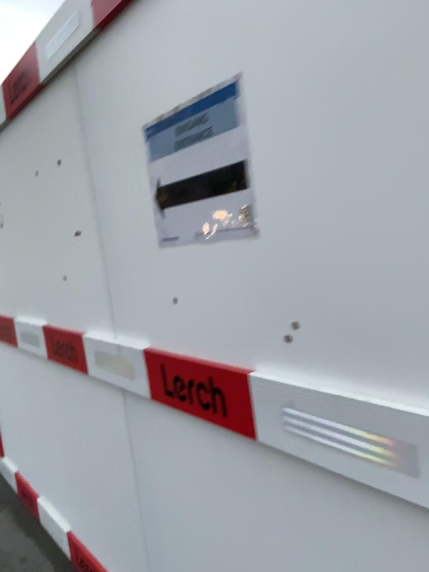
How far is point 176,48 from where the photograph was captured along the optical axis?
123cm

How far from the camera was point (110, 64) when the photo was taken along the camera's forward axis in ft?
5.01

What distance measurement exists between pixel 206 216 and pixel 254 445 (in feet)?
1.64

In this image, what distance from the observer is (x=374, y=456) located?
35.1 inches

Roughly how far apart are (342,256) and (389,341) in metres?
0.15

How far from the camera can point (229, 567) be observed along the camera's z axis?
4.67ft

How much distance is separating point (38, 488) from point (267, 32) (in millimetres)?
2895

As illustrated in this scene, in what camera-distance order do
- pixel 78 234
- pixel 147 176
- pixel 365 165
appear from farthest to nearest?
pixel 78 234, pixel 147 176, pixel 365 165

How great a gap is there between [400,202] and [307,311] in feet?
0.89

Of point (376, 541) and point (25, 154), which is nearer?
point (376, 541)

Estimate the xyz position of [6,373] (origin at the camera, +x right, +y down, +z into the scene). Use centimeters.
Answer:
(-124, 52, 341)

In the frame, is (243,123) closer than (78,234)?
Yes

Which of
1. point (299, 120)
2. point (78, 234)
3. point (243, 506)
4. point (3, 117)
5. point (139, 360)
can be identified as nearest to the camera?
point (299, 120)

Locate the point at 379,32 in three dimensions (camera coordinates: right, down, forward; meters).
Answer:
(0.23, -0.35, 0.79)

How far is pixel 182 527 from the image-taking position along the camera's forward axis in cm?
162

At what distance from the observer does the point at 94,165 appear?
174 centimetres

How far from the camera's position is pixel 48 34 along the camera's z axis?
1.82 metres

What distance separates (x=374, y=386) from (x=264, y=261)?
12.5 inches

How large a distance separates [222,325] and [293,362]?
237 mm

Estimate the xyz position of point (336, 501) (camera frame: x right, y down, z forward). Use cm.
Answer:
(22, 39, 103)

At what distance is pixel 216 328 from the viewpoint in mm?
1270

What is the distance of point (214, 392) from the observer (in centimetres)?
131
